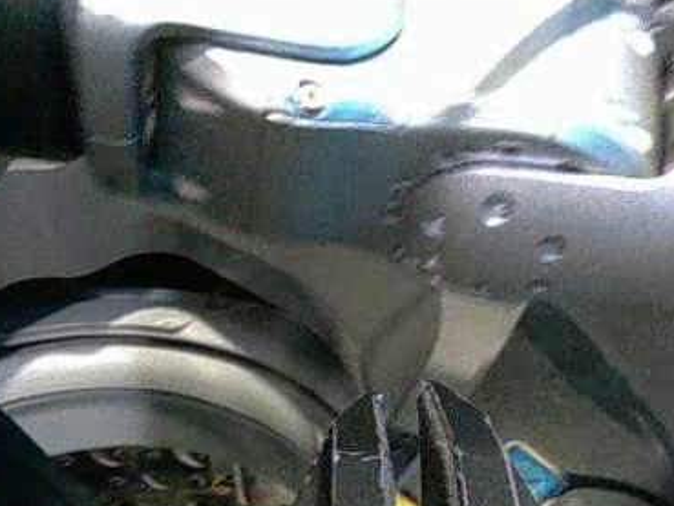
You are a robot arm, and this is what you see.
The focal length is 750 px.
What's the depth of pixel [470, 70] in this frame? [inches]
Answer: Roughly 4.6 inches.
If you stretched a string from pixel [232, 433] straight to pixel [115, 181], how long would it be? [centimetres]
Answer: Roughly 36.2 centimetres.
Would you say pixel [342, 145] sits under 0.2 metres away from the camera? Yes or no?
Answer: Yes.
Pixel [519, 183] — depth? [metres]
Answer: Roughly 0.121 metres.
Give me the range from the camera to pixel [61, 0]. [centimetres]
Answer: Roughly 11.2 centimetres.
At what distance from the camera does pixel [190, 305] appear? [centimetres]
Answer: Roughly 45.7 centimetres.
